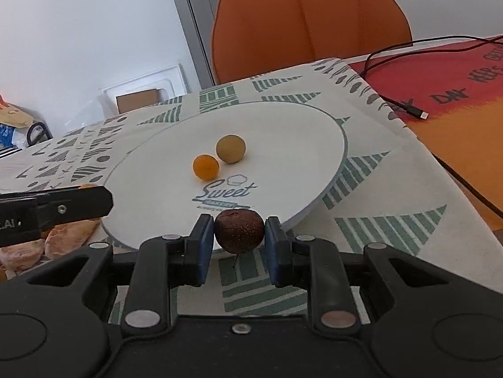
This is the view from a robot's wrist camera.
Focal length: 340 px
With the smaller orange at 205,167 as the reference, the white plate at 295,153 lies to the right in the picture.
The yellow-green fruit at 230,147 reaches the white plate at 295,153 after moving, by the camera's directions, 56mm to the right, 5mm down and 22mm back.
